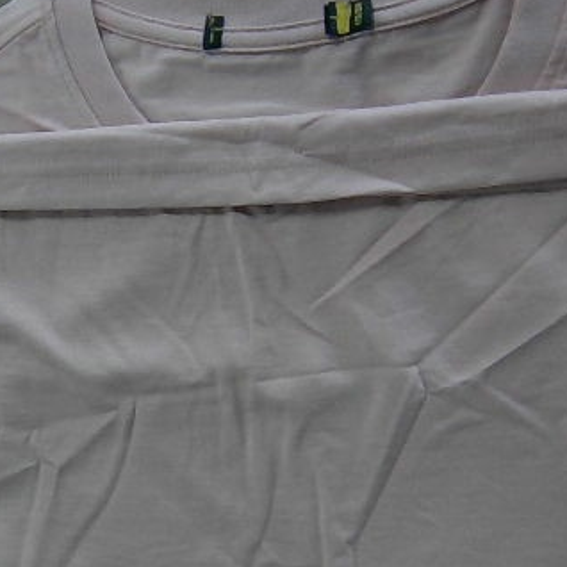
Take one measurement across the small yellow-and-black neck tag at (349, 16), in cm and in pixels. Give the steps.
Physical size ≈ 1.6 cm
Edge pixels: (326, 20), (371, 14)
Size in pixels = √((371 - 326)² + (20 - 14)²) = 45 px
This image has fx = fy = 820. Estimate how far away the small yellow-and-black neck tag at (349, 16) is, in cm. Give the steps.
Depth = focal length × physical size / size in pixels = 820 × 1.6 / 45 = 29.2 cm
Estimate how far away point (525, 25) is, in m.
0.282
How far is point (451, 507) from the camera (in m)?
0.313
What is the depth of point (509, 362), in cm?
30.0
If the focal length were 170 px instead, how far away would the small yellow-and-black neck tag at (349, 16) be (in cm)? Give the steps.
Depth = focal length × physical size / size in pixels = 170 × 1.6 / 45 = 6.0 cm
